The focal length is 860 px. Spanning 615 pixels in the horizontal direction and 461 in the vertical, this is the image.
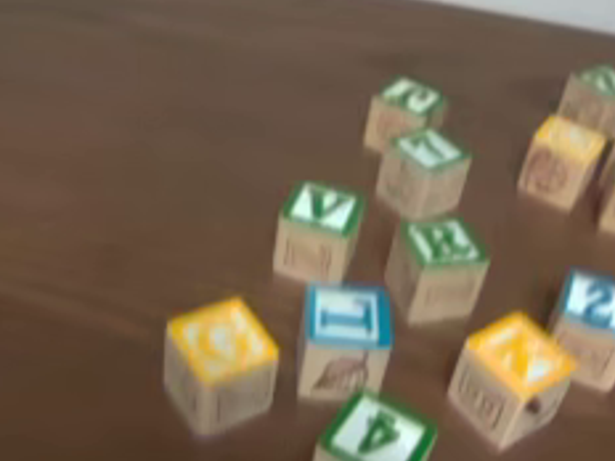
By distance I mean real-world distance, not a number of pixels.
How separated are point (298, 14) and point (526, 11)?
16.1cm

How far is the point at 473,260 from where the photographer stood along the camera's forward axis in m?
0.34

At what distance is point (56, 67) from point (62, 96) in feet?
0.10

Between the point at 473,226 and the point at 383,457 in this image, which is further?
the point at 473,226

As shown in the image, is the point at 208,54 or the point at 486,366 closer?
the point at 486,366

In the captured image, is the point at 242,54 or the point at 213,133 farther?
the point at 242,54

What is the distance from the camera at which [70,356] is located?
0.32 meters

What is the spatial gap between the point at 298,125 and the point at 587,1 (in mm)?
250

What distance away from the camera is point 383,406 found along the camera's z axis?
11.16 inches

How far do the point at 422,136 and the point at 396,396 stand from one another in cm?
13.4

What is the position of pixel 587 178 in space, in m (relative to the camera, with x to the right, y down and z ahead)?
(0.137, -0.026, 0.427)

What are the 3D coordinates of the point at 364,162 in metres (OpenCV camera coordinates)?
(0.028, -0.035, 0.439)

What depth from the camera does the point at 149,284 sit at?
0.35 metres

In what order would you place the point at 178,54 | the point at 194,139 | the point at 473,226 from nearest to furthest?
1. the point at 473,226
2. the point at 194,139
3. the point at 178,54

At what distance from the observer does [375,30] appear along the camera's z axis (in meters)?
0.55

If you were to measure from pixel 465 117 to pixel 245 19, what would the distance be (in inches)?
6.15

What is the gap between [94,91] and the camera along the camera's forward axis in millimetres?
457

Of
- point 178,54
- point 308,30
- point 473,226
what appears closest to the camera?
point 473,226

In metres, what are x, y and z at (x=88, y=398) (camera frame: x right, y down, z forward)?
(-0.078, 0.060, 0.307)

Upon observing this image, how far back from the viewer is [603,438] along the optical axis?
0.33m

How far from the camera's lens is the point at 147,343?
1.082 feet

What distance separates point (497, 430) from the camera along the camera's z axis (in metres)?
0.31

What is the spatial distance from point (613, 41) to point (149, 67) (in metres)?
0.32
